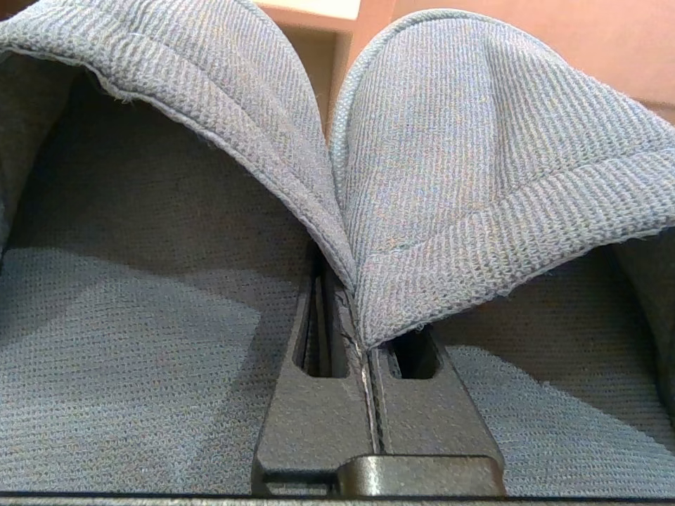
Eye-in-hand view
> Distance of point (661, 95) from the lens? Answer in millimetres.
1149 mm
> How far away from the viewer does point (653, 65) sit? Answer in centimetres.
110.5 cm
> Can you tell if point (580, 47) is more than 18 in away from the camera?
Yes
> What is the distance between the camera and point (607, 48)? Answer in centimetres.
106.7 cm
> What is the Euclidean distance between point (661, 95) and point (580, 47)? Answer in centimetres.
26.5 cm
